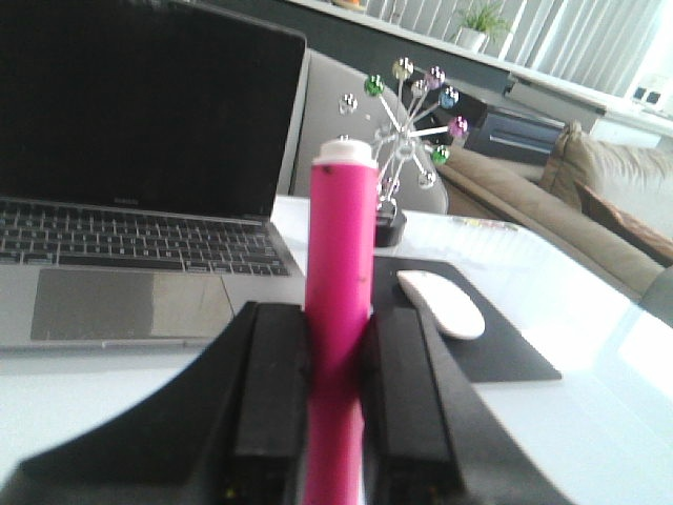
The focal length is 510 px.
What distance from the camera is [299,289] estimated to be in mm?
476

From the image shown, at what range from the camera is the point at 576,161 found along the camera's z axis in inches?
60.79

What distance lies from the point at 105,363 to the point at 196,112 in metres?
0.270

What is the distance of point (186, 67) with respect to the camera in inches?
19.59

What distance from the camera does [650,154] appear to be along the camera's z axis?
71.30 inches

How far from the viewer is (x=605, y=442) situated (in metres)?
0.426

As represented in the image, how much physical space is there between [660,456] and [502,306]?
20.7 centimetres

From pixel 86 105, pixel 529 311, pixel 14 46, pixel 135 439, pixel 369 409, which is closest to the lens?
pixel 135 439

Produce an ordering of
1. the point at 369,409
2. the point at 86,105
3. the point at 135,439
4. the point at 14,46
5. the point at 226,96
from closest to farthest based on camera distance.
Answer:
1. the point at 135,439
2. the point at 369,409
3. the point at 14,46
4. the point at 86,105
5. the point at 226,96

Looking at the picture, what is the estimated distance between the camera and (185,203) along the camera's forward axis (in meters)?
0.542

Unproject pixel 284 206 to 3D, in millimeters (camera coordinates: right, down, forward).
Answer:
(-67, -28, 653)

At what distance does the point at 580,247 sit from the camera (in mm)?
1199

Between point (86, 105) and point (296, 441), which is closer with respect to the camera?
point (296, 441)

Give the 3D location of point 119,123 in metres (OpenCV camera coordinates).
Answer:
(-0.206, -0.099, 0.490)

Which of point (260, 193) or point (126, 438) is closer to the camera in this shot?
point (126, 438)

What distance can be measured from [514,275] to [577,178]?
0.973 meters

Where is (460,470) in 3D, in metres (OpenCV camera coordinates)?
(0.016, 0.032, 0.069)

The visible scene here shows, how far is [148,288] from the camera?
407mm

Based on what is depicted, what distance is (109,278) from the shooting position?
404mm

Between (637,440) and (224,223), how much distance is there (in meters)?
0.431

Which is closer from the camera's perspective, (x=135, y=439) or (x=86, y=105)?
(x=135, y=439)

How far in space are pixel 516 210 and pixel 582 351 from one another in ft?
2.815

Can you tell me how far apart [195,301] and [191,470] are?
36.1 centimetres
